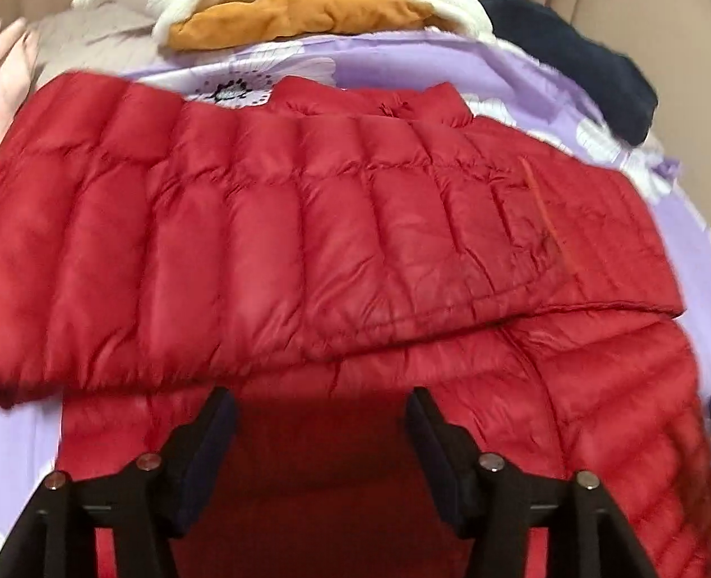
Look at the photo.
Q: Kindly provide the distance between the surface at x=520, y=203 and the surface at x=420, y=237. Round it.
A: Roughly 7 cm
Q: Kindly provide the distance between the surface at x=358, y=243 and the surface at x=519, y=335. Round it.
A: Roughly 9 cm
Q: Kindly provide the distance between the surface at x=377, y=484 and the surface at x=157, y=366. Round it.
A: Roughly 9 cm
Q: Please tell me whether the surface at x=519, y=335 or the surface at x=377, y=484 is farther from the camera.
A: The surface at x=519, y=335
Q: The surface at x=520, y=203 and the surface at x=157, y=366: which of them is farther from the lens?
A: The surface at x=520, y=203
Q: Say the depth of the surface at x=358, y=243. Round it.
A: Roughly 14 cm
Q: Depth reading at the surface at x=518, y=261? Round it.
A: Roughly 15 cm
